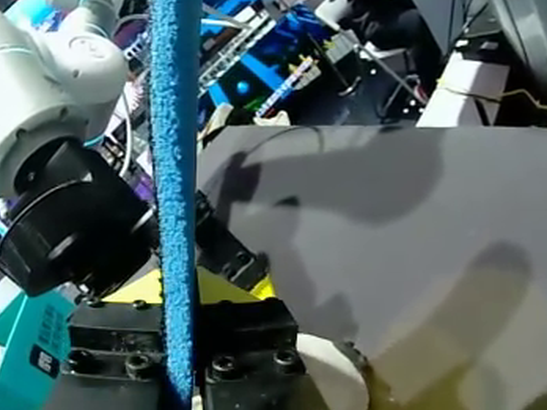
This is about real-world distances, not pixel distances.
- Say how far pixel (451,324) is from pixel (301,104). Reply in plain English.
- Around 2730 mm, point to point.
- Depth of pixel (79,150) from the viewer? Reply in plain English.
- 178 mm, roughly.
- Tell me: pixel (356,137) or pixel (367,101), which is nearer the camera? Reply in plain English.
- Pixel (356,137) is nearer the lens.
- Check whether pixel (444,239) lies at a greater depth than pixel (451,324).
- yes
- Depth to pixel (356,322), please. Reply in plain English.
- It's 275 mm away.
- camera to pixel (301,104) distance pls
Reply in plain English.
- It's 2773 mm away.
